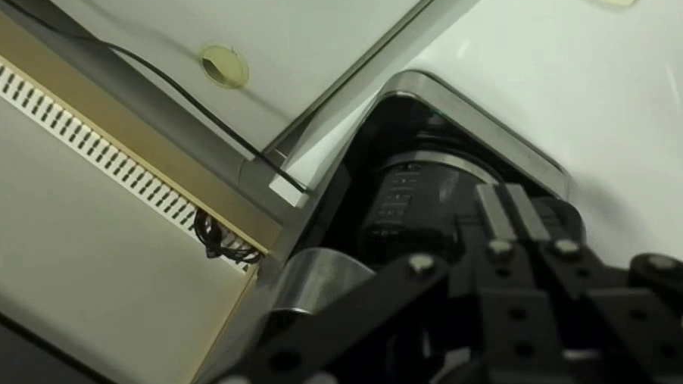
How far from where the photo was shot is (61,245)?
27.28 inches

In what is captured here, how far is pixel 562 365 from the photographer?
85 millimetres

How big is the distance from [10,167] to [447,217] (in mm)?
559

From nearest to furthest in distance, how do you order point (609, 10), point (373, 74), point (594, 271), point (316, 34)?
point (594, 271)
point (609, 10)
point (373, 74)
point (316, 34)

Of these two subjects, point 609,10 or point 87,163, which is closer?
point 609,10

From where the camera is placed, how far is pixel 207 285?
0.765 m

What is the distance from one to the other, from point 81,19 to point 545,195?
725 mm

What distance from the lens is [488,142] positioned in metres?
0.474

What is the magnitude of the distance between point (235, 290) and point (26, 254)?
0.805 ft

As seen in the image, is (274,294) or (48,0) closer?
(274,294)

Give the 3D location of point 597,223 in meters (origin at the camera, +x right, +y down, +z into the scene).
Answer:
(0.257, 0.032, 0.537)

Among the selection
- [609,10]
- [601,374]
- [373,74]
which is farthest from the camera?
[373,74]

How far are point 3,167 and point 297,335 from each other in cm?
72.4

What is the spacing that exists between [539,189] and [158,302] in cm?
48.4

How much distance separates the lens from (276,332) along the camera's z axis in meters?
0.307

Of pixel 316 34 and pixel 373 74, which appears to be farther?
pixel 316 34

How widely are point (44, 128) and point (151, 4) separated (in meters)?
0.216

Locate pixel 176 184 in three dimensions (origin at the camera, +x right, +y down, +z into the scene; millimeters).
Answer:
(-213, -11, 749)

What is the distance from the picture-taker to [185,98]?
85.0 cm

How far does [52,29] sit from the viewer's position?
801 millimetres

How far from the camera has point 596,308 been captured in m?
0.098

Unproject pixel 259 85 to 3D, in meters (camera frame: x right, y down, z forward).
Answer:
(-0.117, -0.155, 0.811)

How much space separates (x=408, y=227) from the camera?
418mm
